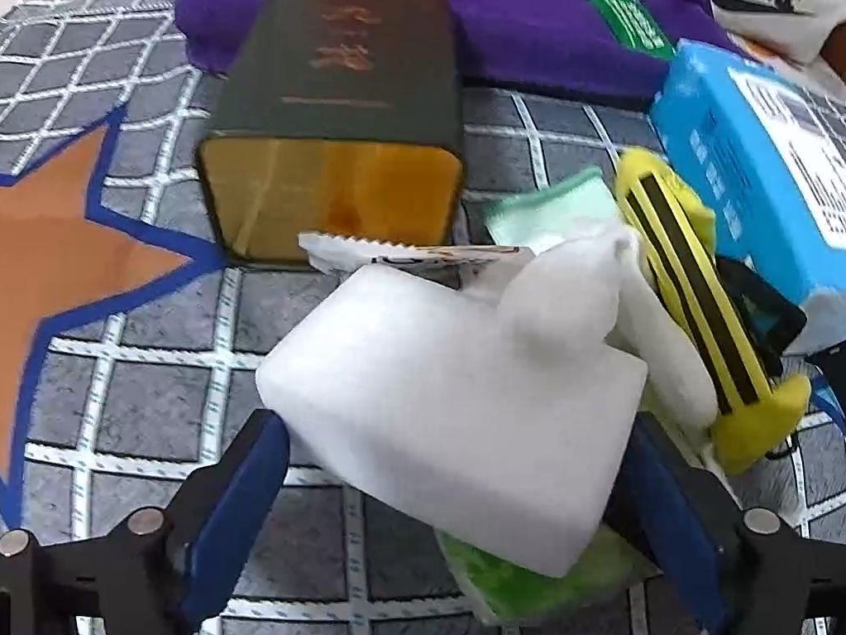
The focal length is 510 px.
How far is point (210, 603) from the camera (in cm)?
6.4
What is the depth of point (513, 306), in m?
0.118
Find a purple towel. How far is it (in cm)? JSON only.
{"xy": [527, 27], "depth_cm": 23.5}
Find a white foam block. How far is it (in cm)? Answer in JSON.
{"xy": [494, 439], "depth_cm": 10.0}
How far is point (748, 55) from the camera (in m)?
0.308
